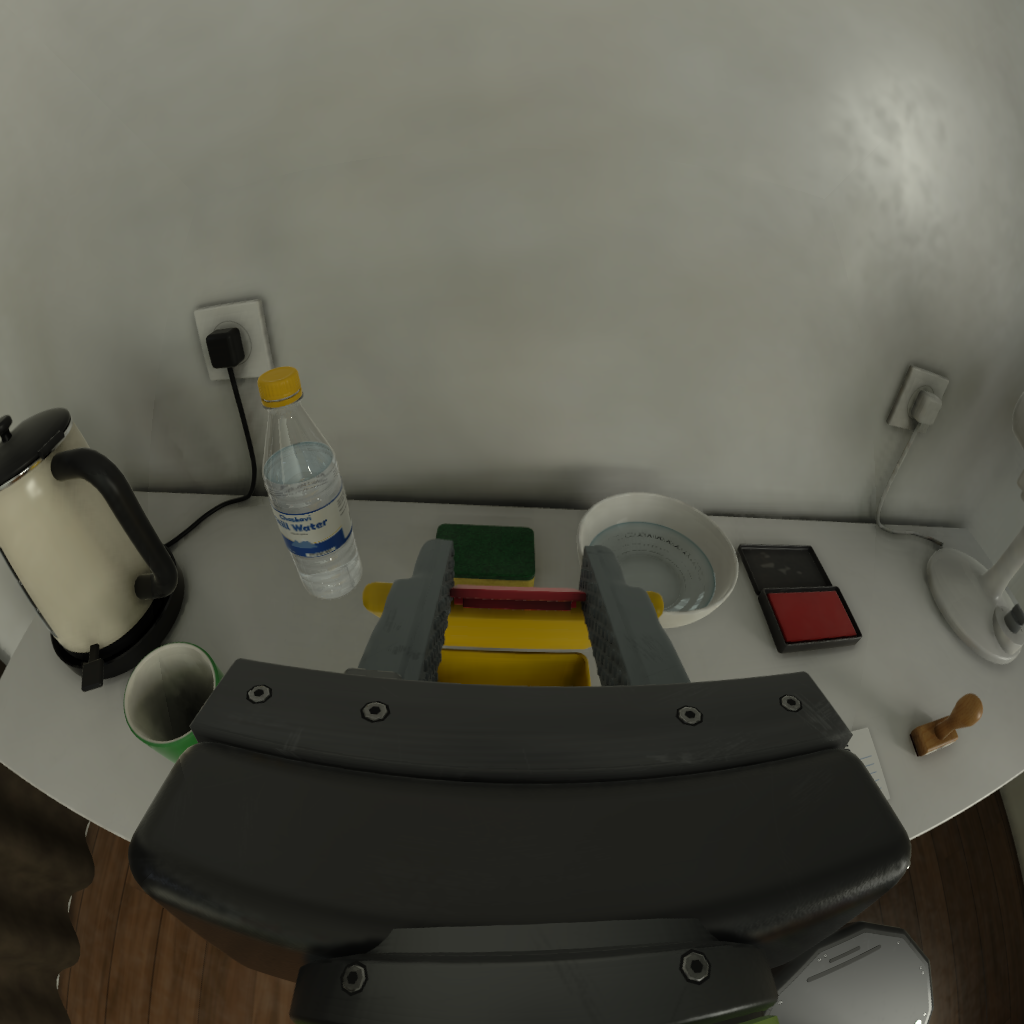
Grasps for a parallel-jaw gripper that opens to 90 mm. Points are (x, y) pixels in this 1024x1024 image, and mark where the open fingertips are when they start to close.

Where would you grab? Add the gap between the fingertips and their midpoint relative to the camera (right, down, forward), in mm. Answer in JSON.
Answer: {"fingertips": [[948, 696], [966, 740]], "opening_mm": 51, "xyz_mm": [419, 194, 258]}

